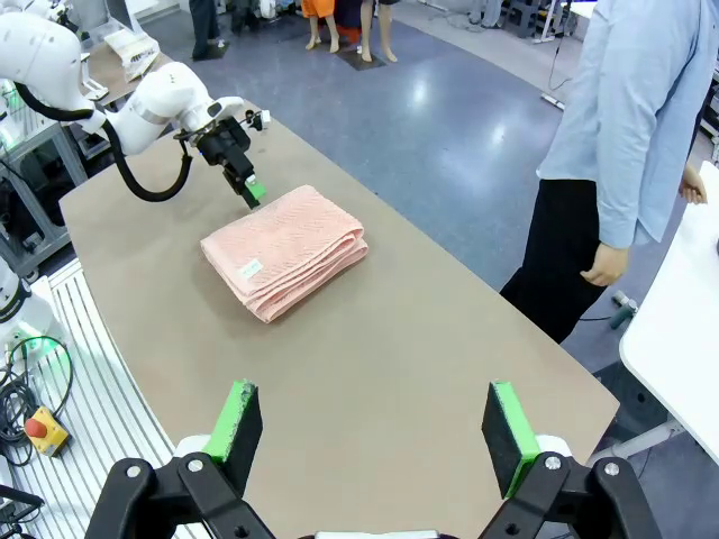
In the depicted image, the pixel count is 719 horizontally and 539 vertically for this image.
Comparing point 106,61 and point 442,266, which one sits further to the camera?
point 106,61

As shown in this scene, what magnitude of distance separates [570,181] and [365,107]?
2.185 metres

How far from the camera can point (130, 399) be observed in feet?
2.309

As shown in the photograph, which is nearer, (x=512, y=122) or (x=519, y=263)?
(x=519, y=263)

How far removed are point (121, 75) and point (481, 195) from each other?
1969 mm

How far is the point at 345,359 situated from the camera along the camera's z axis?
0.630 m

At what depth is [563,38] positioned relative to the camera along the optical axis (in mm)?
3824

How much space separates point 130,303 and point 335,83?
8.637 ft

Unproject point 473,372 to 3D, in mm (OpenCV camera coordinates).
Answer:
(178, 155, 625)

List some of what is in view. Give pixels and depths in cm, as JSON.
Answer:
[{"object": "towel", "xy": [287, 249], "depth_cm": 68.3}]

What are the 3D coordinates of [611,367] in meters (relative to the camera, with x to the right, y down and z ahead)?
(0.838, 0.309, 1.164)

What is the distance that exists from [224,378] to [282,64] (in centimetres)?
312.8

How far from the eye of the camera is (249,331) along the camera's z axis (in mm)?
650

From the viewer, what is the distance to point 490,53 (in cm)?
335.5

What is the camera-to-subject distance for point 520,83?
3.018 metres

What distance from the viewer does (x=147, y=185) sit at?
0.844m

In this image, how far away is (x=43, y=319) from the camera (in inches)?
29.20

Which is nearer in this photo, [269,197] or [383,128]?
[269,197]
